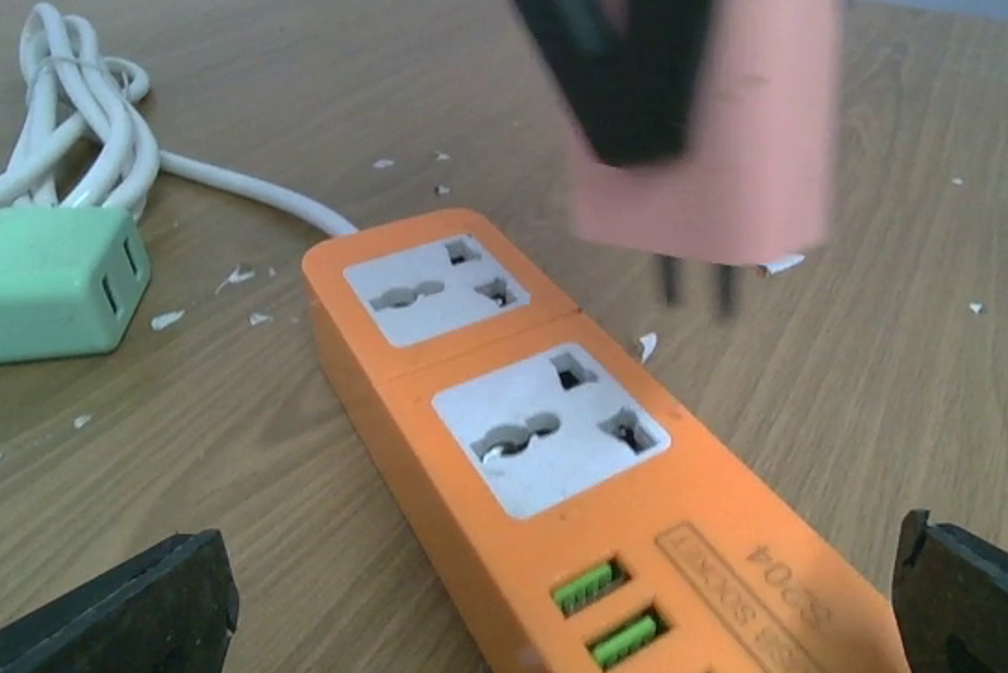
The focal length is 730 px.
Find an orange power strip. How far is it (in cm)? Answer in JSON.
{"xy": [651, 605], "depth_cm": 10.7}
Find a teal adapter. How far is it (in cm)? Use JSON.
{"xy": [58, 275], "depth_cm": 17.6}
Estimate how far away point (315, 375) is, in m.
0.187
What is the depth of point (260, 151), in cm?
28.5
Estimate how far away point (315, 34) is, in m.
0.396
